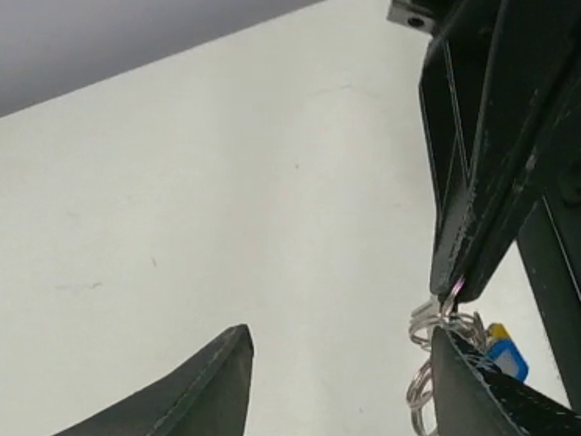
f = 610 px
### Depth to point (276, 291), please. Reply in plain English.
About 56.7 cm.

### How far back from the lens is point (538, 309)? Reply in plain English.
Roughly 47.4 cm from the viewpoint.

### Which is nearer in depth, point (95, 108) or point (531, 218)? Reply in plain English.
The closer one is point (531, 218).

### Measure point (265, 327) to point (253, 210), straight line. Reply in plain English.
Around 12.8 cm, point to point.

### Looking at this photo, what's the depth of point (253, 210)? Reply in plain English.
Approximately 62.1 cm.

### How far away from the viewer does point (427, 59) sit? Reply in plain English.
20.3 cm or so.

